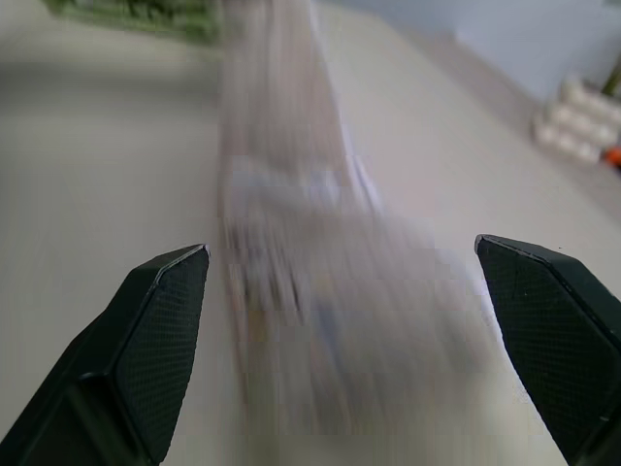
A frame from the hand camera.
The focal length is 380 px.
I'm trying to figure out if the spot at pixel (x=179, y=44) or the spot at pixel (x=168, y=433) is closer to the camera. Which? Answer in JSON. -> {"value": "spot at pixel (x=168, y=433)"}
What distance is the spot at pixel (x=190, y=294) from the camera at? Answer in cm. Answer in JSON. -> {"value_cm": 8.8}
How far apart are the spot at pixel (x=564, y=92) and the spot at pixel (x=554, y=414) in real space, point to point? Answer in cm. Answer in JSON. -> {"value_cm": 50.7}
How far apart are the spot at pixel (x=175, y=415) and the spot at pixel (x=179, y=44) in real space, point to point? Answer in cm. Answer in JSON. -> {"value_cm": 37.3}
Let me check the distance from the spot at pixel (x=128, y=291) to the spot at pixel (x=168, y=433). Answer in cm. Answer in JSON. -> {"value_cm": 2.8}
